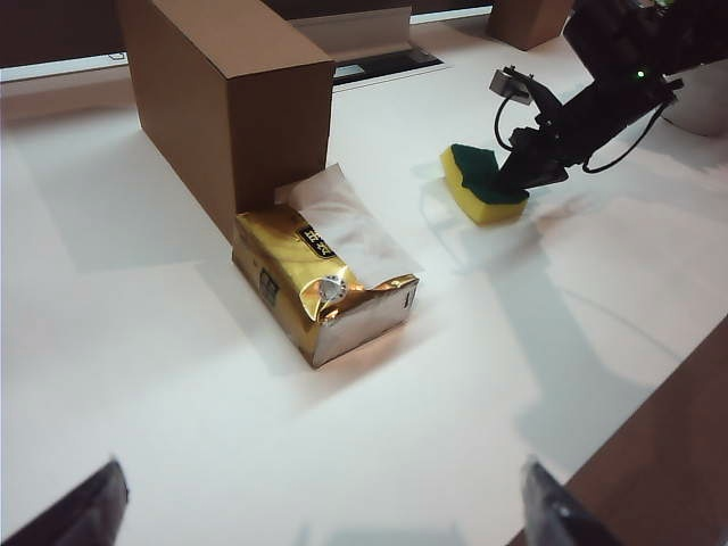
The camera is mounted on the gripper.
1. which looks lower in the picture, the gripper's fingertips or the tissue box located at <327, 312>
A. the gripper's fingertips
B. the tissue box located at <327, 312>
A.
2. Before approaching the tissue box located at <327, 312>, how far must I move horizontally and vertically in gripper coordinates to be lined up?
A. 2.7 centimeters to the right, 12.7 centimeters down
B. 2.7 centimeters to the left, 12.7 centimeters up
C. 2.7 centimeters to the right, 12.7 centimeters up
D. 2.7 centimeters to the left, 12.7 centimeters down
D.
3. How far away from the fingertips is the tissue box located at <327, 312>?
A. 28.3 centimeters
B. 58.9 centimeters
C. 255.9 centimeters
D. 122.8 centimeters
A.
